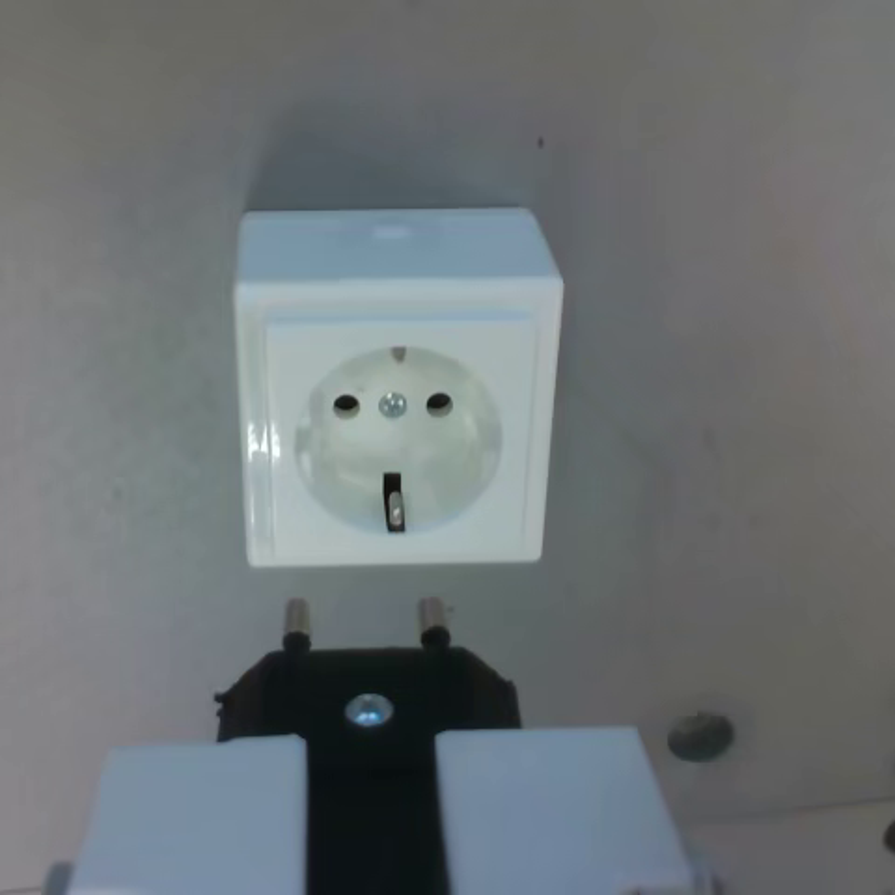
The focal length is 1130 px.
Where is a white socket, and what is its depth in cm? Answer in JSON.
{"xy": [399, 330], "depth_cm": 20.5}
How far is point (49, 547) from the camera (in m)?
0.283
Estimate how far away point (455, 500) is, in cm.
22.6
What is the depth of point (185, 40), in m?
0.232
